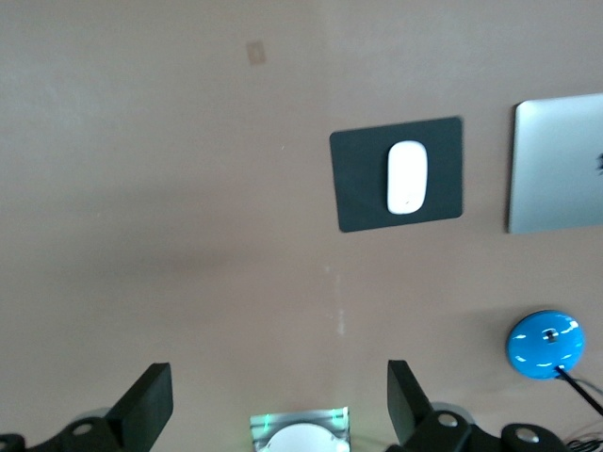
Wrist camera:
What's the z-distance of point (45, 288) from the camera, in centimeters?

I'd say 61.0 centimeters.

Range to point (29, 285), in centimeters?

60.6 centimeters or so.

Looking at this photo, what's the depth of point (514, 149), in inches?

Its depth is about 22.3 inches.

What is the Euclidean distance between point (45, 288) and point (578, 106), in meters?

Approximately 0.898 meters.

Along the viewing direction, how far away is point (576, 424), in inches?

That's 29.9 inches.

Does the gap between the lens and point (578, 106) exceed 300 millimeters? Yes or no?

yes

